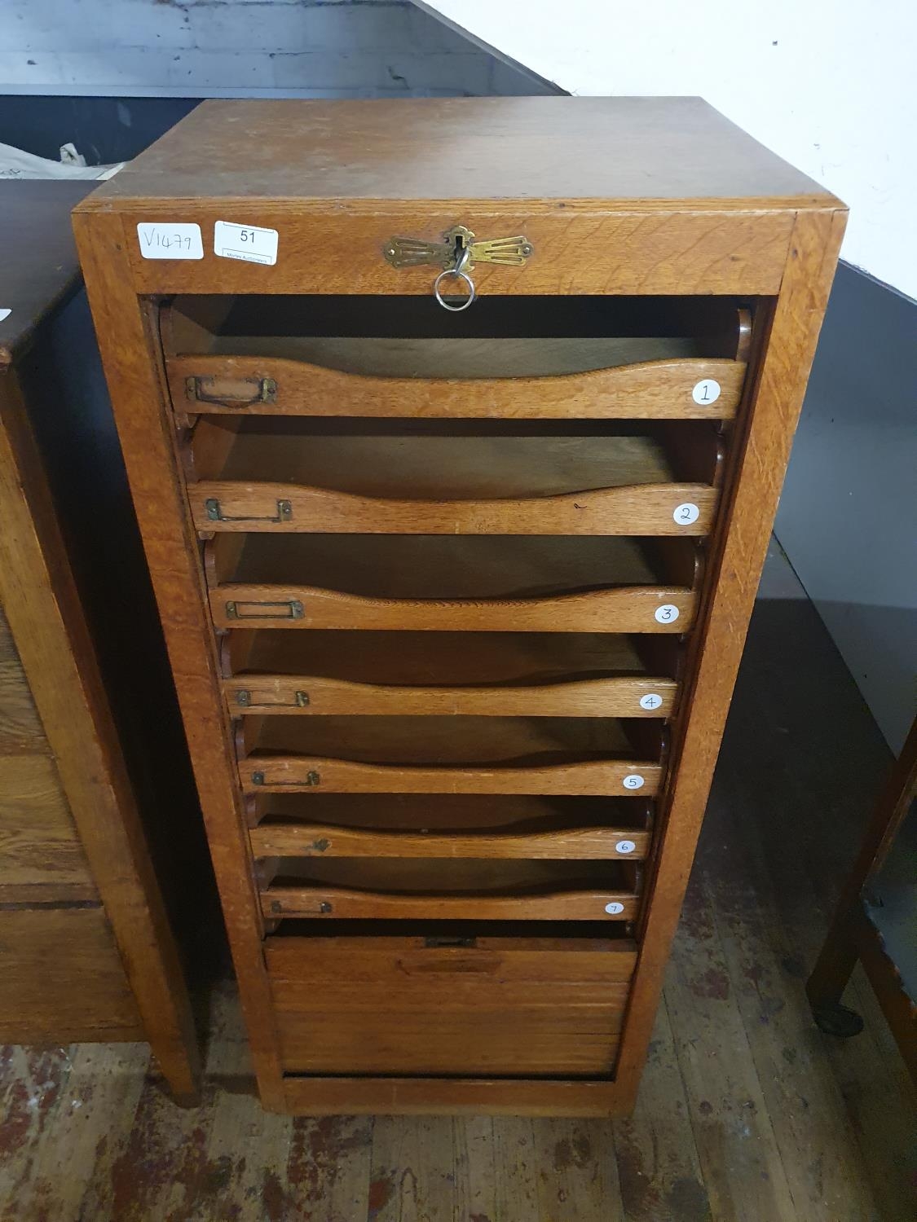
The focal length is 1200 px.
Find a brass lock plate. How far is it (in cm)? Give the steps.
Position in the image: (456, 251)
Opposite edges: (383, 252), (533, 249)
Apparent span = sqrt((533 - 383)^2 + (252 - 249)^2) = 150 px
Physical span: about 9.3 cm
Depth = focal length * physical span / apparent span = 1200 * 9.3 / 150 = 74.4 cm
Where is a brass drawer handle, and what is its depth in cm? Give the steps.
Position in the image: (231, 390)
Opposite edges: (185, 389), (276, 391)
Apparent span = sqrt((276 - 185)^2 + (391 - 389)^2) = 91 px
Physical span: about 6.1 cm
Depth = focal length * physical span / apparent span = 1200 * 6.1 / 91 = 80.4 cm
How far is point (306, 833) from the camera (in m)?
1.064
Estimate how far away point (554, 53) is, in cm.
100.5
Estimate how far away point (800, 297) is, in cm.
75.1
